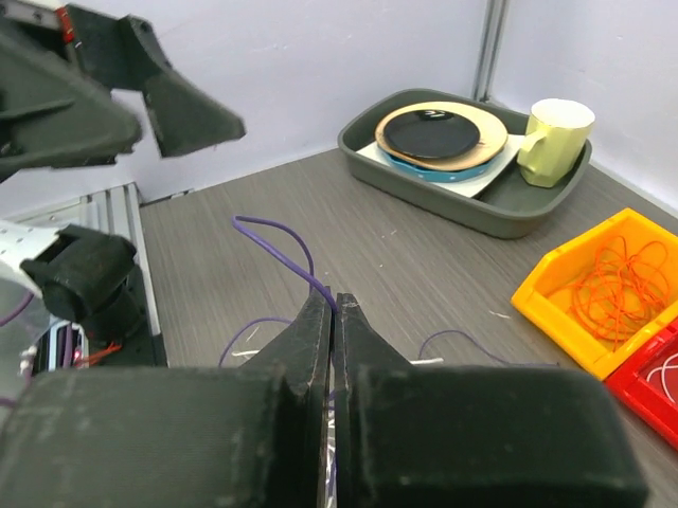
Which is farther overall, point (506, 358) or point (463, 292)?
point (463, 292)

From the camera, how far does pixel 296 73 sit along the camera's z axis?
711 millimetres

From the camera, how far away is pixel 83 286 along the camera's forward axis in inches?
15.23

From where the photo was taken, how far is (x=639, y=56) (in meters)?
0.596

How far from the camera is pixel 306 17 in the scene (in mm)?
659

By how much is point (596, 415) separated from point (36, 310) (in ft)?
2.144

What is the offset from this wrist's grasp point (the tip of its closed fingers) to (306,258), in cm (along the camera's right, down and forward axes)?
(-4.3, -1.1, 41.7)

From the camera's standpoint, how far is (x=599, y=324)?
1.537ft

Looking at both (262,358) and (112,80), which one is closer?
(262,358)

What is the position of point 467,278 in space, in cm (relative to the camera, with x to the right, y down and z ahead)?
(16.3, 3.3, 53.1)

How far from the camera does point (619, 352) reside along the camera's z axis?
389 millimetres

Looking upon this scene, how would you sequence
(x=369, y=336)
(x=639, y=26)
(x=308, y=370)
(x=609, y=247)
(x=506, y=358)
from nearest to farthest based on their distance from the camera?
(x=308, y=370)
(x=369, y=336)
(x=506, y=358)
(x=609, y=247)
(x=639, y=26)

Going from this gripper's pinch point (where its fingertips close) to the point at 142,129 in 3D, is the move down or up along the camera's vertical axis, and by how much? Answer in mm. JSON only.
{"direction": "up", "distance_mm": 78}

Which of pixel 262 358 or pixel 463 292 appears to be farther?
pixel 463 292

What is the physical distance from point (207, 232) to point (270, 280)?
14.8 centimetres

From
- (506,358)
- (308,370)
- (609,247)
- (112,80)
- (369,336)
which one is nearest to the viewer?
(308,370)

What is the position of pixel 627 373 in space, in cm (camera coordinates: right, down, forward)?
(26.8, 11.2, 38.2)

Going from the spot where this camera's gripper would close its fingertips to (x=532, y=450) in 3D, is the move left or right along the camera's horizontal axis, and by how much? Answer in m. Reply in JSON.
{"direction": "right", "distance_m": 0.017}

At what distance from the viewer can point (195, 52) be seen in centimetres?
62.5

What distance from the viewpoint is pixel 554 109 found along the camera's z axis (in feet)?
1.926

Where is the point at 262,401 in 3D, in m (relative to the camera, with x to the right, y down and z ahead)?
(-0.007, 0.013, 0.036)

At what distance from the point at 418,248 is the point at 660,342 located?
0.939 feet

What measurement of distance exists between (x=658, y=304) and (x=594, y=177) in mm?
257

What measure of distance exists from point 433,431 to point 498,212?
531mm

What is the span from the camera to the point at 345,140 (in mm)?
673

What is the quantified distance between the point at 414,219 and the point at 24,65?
0.494 m

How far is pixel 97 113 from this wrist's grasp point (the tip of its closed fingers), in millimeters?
147
